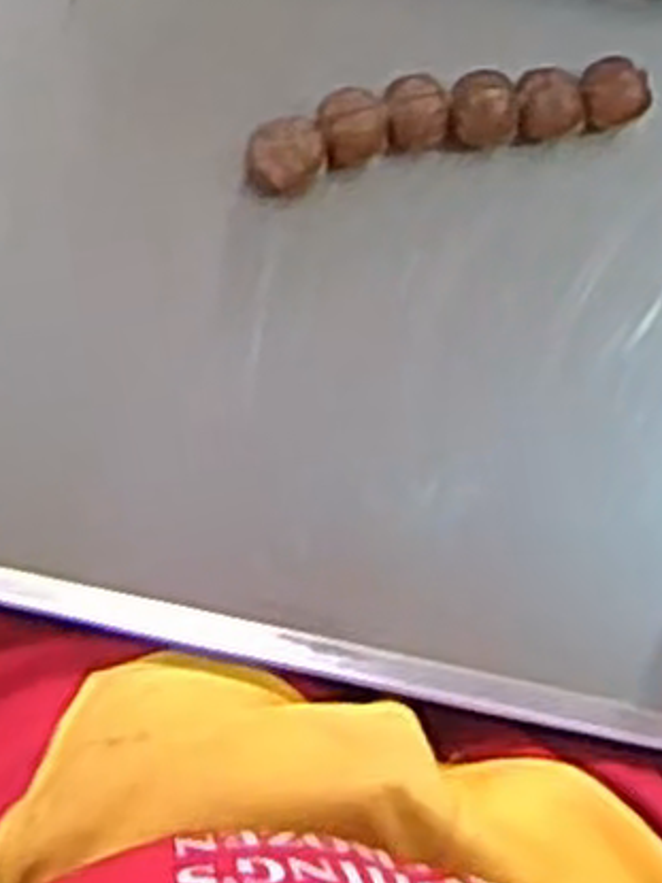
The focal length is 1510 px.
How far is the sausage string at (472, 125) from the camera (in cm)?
71.9
